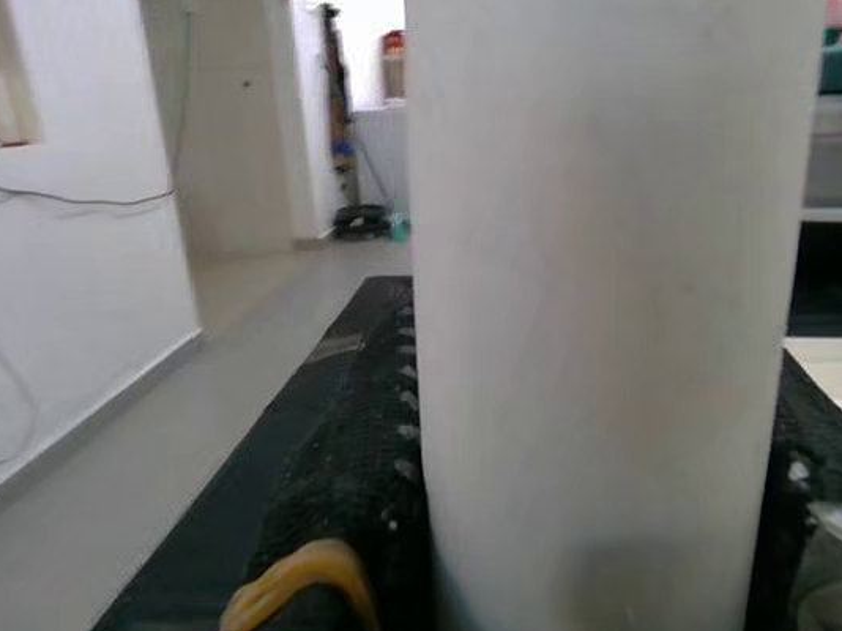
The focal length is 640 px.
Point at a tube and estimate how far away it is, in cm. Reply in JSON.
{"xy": [614, 259], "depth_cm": 5.5}
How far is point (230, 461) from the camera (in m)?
0.44
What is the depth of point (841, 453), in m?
0.06
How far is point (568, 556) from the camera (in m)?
0.06
